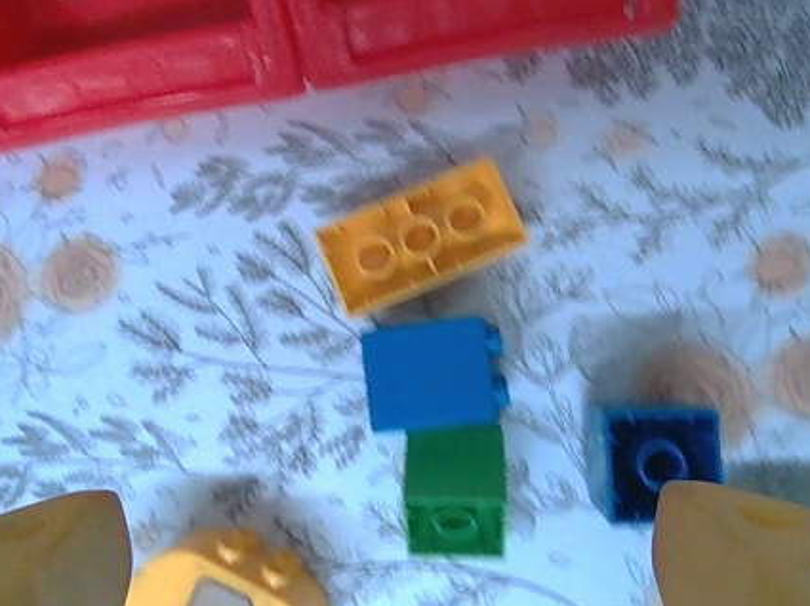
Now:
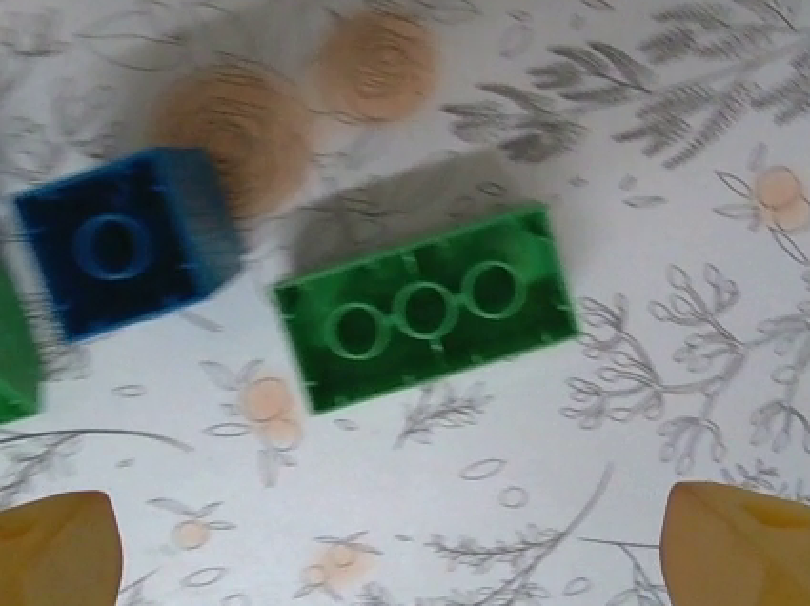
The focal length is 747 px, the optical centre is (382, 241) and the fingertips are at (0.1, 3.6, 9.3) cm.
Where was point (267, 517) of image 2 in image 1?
out of view
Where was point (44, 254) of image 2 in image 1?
[616, 459]
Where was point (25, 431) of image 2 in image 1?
[468, 565]
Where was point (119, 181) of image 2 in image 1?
[687, 427]
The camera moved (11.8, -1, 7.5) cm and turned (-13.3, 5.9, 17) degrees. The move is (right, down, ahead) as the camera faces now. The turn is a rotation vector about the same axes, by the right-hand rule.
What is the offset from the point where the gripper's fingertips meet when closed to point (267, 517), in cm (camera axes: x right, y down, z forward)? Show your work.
Same point in image 1: out of view, so can't triangulate
Estimated depth ~ 19.5 cm
Right of the camera = (x - centre x) * depth / focal length = (267 - 382) * 19.5 / 747 = -3.0 cm
Down from the camera = (y - centre y) * depth / focal length = (517 - 241) * 19.5 / 747 = 7.2 cm
From the fingertips = (right, down, depth) - fingertips = (-3.0, 7.2, 19.5) - (0.1, 3.6, 9.3) = (-3.1, 3.6, 10.2) cm
Between the fingers? no
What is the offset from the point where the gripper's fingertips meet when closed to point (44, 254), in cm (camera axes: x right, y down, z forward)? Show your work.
Same point in image 1: (616, 459)
Lens distortion: small
Without the rotation = (616, 459) rotated by (13.3, -5.9, -17) degrees = (554, 217)
Parallax in x = 554 - 44 = 510 px
Pixels from centre = 554 - 382 = 172 px
Depth = (focal length * move right - pixels from centre * move ahead) / parallax = (747 * 11.8 - 172 * 7.5) / 510 = (8814.6 - 1290) / 510 = 7524.6 / 510 = 14.8 cm
Right of the camera = (x - centre x) * depth / focal length = (44 - 382) * 14.8 / 747 = -6.7 cm
Down from the camera = (y - centre y) * depth / focal length = (254 - 241) * 14.8 / 747 = 0.3 cm
From the fingertips = (right, down, depth) - fingertips = (-6.7, 0.3, 14.8) - (0.1, 3.6, 9.3) = (-6.8, -3.3, 5.5) cm
Between the fingers? no
